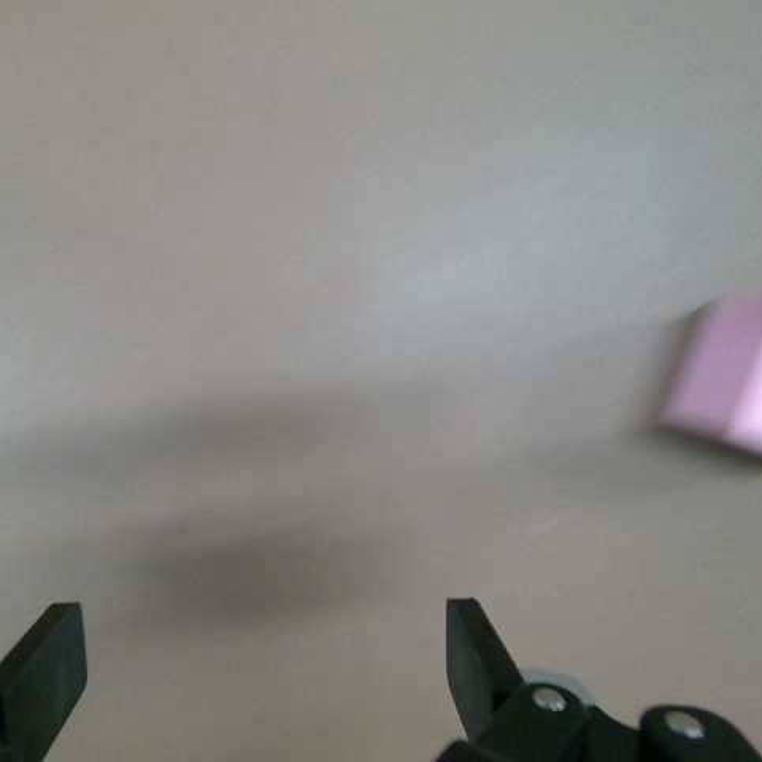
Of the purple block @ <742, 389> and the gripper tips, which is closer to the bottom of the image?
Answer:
the gripper tips
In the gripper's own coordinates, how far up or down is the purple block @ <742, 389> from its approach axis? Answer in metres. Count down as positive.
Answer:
-0.047
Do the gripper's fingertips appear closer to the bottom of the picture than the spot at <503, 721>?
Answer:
no
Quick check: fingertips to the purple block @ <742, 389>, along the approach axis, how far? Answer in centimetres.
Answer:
9.0
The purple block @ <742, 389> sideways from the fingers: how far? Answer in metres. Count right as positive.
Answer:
0.190
